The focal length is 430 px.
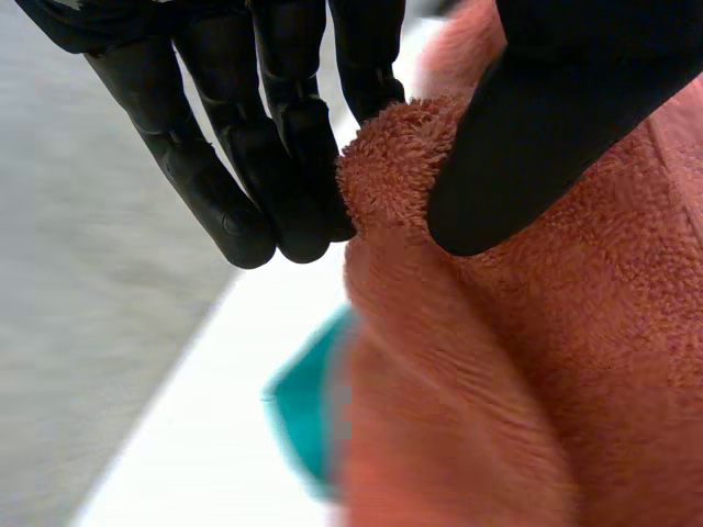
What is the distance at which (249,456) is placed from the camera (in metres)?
0.297

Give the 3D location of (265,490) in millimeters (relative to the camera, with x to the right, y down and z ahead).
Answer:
(-53, 136, 262)

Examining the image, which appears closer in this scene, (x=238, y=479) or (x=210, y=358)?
(x=238, y=479)

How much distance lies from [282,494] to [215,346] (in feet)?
0.860

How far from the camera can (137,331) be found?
19.97 inches

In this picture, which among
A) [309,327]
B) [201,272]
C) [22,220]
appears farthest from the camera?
[201,272]

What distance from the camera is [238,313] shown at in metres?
0.495

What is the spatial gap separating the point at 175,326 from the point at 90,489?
0.194m

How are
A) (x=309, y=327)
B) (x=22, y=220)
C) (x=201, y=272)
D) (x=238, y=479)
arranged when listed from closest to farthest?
(x=238, y=479) → (x=309, y=327) → (x=22, y=220) → (x=201, y=272)

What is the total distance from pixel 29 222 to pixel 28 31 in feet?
0.668

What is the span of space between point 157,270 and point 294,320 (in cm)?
24.2

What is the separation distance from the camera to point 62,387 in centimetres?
45.9

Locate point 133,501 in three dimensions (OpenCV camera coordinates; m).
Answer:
(-0.197, 0.211, 0.385)

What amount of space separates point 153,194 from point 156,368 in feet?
0.693

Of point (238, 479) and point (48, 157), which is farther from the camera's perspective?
point (48, 157)

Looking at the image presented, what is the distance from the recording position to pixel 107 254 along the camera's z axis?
493 mm

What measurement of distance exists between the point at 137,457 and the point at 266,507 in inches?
10.40

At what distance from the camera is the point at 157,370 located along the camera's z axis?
51.8cm

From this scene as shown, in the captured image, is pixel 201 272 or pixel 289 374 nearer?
pixel 289 374

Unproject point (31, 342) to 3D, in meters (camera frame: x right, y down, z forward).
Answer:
(-0.335, 0.078, 0.445)

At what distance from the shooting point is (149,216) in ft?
1.715

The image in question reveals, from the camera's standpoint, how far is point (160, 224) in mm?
530

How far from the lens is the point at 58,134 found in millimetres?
469
